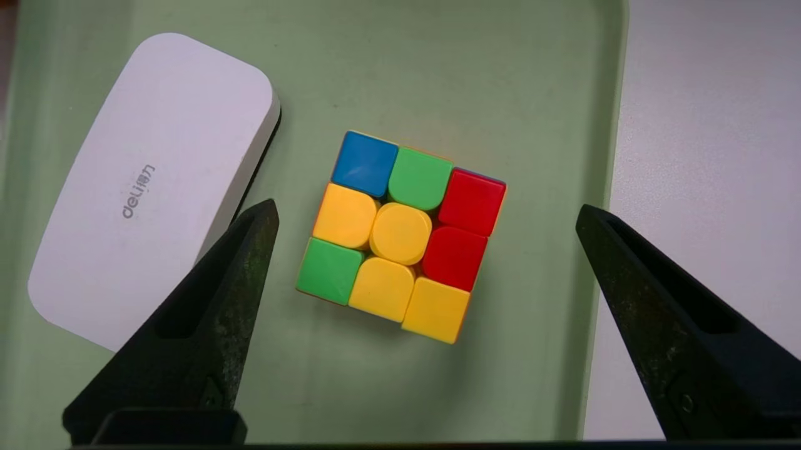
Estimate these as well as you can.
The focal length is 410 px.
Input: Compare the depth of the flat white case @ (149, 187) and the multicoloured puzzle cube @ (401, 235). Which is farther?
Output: the flat white case
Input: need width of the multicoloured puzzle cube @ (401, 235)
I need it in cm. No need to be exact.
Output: approximately 5 cm
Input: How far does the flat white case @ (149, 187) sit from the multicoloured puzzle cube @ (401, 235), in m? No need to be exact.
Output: approximately 0.10 m
